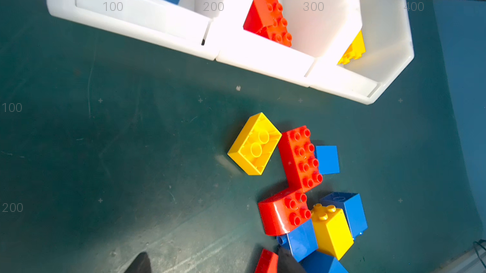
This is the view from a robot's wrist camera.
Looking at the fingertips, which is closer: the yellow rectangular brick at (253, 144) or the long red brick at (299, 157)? yellow rectangular brick
